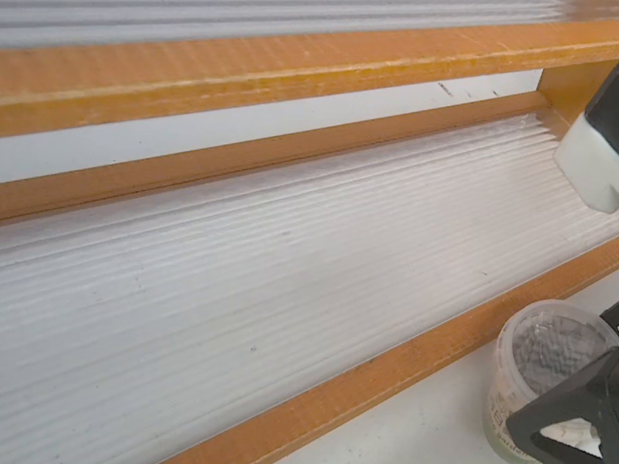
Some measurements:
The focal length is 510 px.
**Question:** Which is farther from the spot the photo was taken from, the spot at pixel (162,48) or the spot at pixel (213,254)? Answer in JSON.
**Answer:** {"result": "spot at pixel (213,254)"}

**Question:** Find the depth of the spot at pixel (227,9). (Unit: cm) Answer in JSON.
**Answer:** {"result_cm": 20.1}

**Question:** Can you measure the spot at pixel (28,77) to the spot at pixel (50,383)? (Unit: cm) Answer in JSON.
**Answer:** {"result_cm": 16.7}

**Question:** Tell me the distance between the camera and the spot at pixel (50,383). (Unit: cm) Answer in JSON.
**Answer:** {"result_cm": 27.9}

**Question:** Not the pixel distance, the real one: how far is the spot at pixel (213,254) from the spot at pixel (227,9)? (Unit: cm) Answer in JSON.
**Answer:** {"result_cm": 15.6}

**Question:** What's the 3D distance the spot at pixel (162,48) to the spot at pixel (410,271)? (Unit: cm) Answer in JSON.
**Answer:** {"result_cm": 19.8}

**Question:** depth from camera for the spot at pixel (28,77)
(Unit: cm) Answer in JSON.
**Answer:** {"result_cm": 15.2}

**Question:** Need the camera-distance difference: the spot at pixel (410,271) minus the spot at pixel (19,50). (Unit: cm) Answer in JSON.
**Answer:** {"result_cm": 16.5}

